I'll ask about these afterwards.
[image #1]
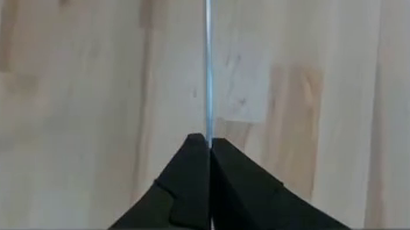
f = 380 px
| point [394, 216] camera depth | 321 mm. |
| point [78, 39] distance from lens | 287 mm. |
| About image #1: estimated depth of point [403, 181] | 322 mm. |
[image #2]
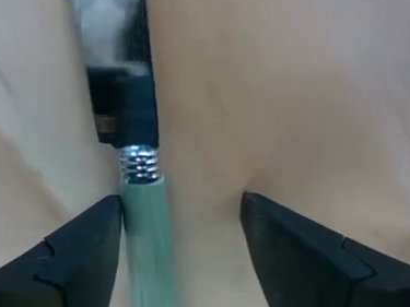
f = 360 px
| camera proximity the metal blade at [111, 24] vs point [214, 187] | The metal blade at [111, 24]. |
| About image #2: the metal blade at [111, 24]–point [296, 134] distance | 53 mm. |
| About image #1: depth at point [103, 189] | 291 mm. |
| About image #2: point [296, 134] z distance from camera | 95 mm. |
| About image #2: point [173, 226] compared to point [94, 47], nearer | Point [94, 47]. |
